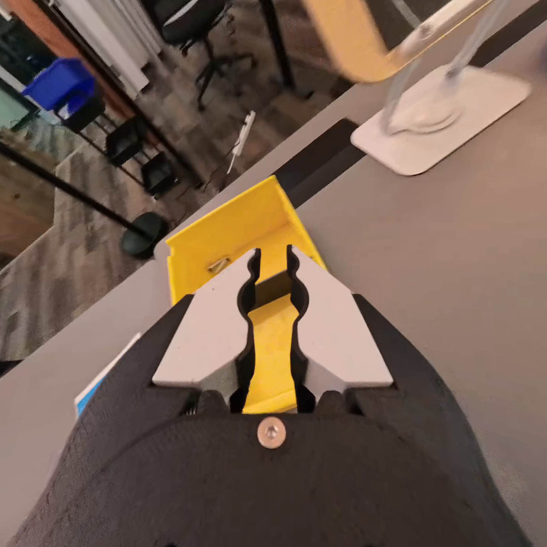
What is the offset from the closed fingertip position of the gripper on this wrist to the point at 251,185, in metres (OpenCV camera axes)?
(-0.048, -0.182, 0.363)

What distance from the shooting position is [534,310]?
25.7 cm

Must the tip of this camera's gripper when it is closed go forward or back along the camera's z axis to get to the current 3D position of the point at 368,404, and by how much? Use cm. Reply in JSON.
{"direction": "back", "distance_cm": 9.4}

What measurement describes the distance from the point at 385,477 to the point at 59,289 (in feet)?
8.69

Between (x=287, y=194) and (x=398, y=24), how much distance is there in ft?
0.87

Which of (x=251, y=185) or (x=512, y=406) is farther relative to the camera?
(x=251, y=185)

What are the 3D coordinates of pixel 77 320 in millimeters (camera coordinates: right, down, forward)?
(-499, 120, 586)

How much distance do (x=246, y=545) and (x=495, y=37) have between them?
73.1cm

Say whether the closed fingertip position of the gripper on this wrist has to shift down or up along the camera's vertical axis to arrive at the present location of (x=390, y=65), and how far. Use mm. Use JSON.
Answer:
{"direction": "up", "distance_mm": 220}

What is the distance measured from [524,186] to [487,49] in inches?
12.14

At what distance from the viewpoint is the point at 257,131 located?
5.762ft

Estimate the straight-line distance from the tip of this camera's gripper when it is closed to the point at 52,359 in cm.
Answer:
71.7

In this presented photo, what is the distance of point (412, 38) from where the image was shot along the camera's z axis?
24.3 cm

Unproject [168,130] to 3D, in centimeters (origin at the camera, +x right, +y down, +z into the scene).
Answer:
(-105.7, -144.2, 231.7)

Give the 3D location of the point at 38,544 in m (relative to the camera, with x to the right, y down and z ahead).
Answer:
(-0.038, 0.044, 0.038)

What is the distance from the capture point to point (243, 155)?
1711mm

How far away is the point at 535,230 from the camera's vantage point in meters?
0.28

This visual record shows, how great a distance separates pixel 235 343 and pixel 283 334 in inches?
11.46

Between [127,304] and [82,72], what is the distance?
1.58 m

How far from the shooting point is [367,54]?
256mm

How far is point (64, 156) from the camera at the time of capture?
126.42 inches

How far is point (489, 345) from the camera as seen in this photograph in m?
0.26

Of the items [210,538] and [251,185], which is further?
[251,185]

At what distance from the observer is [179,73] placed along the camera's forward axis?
109.88 inches

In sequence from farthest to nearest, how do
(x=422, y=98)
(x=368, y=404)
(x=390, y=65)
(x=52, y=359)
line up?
(x=52, y=359) → (x=422, y=98) → (x=390, y=65) → (x=368, y=404)

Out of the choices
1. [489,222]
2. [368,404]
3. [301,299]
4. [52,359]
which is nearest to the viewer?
[368,404]

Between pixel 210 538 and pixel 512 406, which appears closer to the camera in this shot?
pixel 210 538
